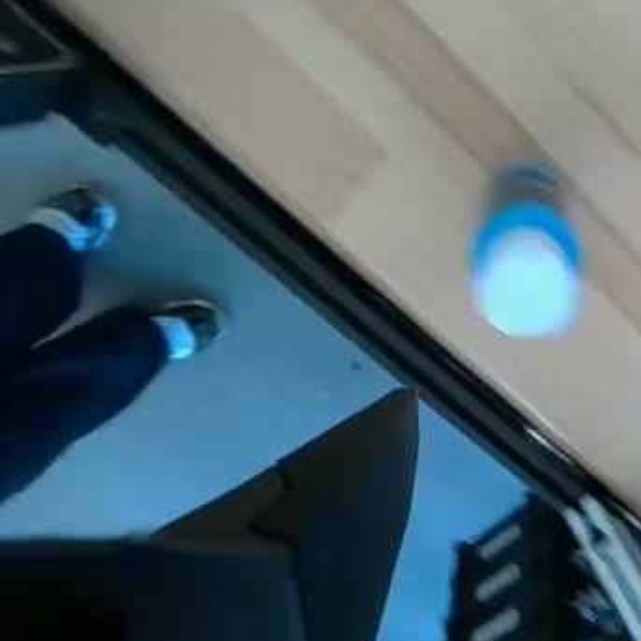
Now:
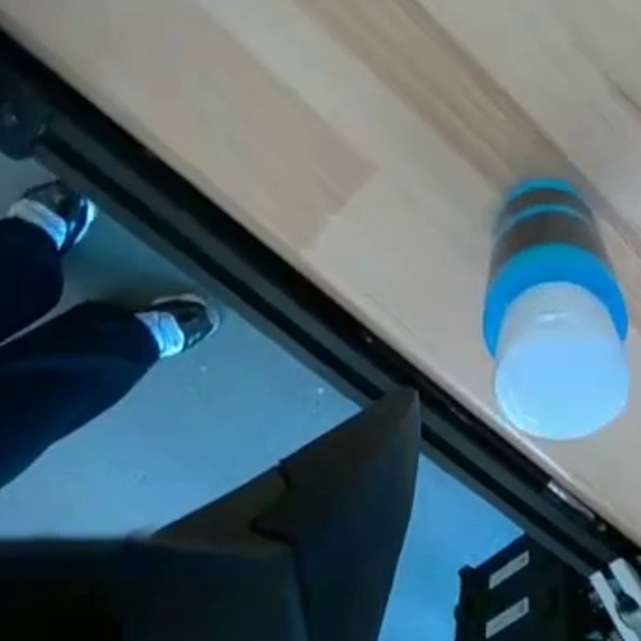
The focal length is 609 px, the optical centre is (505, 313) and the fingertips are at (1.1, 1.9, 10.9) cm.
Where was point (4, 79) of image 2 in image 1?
[101, 82]
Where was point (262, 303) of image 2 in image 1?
[294, 268]
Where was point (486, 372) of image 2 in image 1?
[480, 331]
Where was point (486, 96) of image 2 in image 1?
[473, 92]
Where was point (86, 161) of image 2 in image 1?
[155, 148]
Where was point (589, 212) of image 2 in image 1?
[561, 192]
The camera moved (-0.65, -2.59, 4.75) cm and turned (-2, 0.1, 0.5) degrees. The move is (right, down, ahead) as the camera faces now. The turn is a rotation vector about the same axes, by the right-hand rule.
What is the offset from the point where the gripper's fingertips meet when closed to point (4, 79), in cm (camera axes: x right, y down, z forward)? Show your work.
Match in image 1: (101, 82)
Lens distortion: small
Corrected for the turn = (101, 82) rotated by (2, -0.1, -0.5) degrees = (92, 61)
Shift in x = 92 - 4 = 88 px
Pixels from centre = 92 - 505 = -413 px
Depth = (focal length × move right - pixels from centre × move ahead) / shift = (609 × (-0.65) - (-413) × 4.75) / 88 = (-395.85 - (-1961.75)) / 88 = 1565.9 / 88 = 17.8 cm
Right of the camera ≈ -14.8 cm
Down from the camera ≈ -6.9 cm
Offset = (right, down, depth) - fingertips = (-14.8, -6.9, 17.8) - (1.1, 1.9, 10.9) = (-15.9, -8.8, 6.9) cm
Between the fingers? no
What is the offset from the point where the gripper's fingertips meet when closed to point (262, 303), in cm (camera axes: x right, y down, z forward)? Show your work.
Match in image 1: (294, 268)
Lens distortion: small
Corrected for the turn = (294, 268) rotated by (2, -0.1, -0.5) degrees = (292, 248)
Shift in y = 248 - 303 = -55 px
Pixels from centre = 248 - 313 = -65 px
Depth = (focal length × move down - pixels from centre × move ahead) / shift = (609 × (-2.59) - (-65) × 4.75) / (-55) = (-1577.31 - (-308.75)) / (-55) = -1268.56 / (-55) = 23.1 cm
Right of the camera = (x - centre x) × depth / focal length = (262 - 505) × 23.1 / 609 = -9.2 cm
Down from the camera = (y - centre y) × depth / focal length = (303 - 313) × 23.1 / 609 = -0.4 cm
Offset = (right, down, depth) - fingertips = (-9.2, -0.4, 23.1) - (1.1, 1.9, 10.9) = (-10.3, -2.3, 12.2) cm
Between the fingers? no
